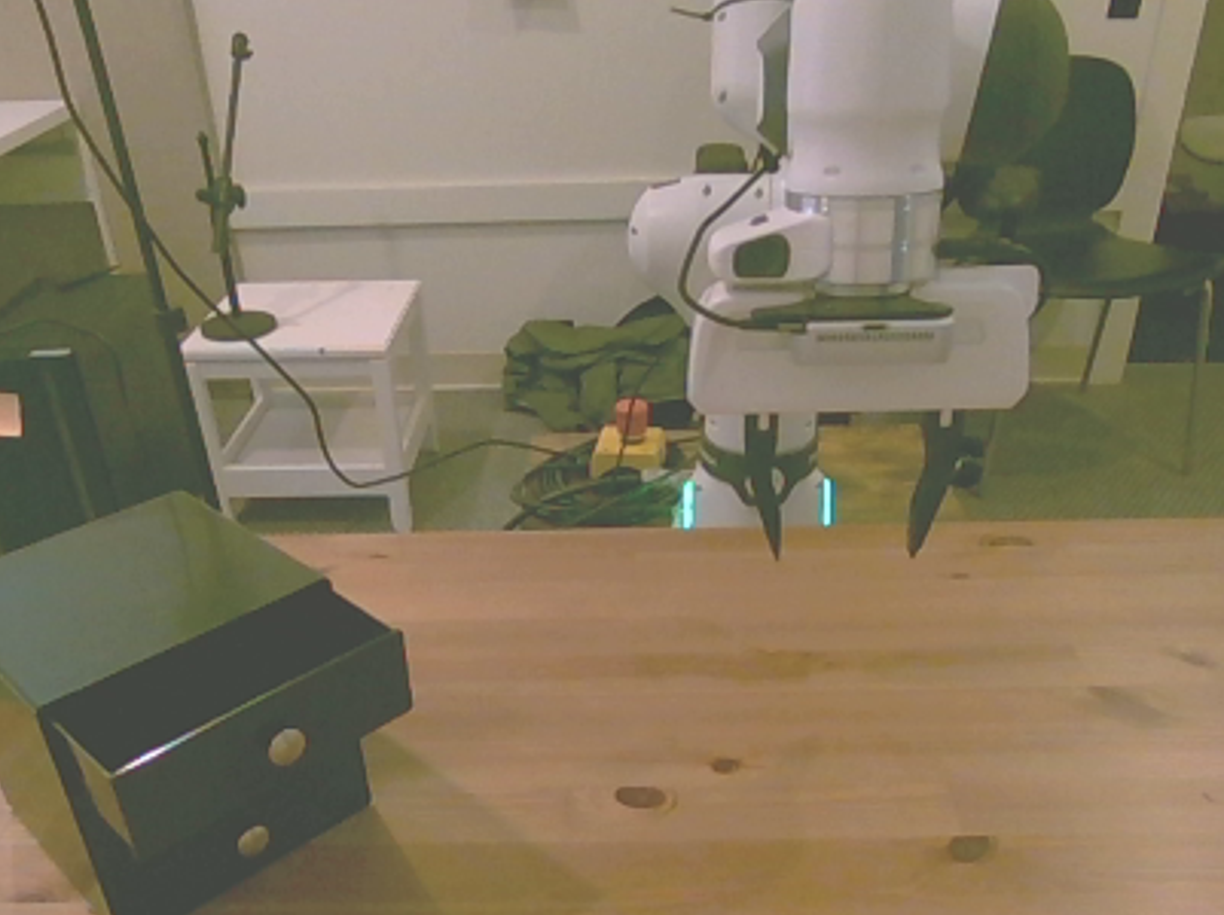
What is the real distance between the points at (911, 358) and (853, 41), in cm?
17.4
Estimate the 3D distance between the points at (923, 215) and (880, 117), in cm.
5.7
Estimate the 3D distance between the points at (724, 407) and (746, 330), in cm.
4.6
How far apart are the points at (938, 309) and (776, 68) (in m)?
0.162
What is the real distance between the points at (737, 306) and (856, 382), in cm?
8.5
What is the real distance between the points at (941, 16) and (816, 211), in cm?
10.8
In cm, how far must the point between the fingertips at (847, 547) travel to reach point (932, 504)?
6.0
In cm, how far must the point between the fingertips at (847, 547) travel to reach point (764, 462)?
8.3
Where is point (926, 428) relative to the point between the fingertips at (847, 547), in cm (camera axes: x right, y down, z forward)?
3.6, -6.8, -5.0
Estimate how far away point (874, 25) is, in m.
0.586
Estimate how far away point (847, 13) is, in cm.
58.9
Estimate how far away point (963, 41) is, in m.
0.665
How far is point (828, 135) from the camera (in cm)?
61.9
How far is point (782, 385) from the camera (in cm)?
69.6
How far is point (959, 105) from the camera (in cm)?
67.7
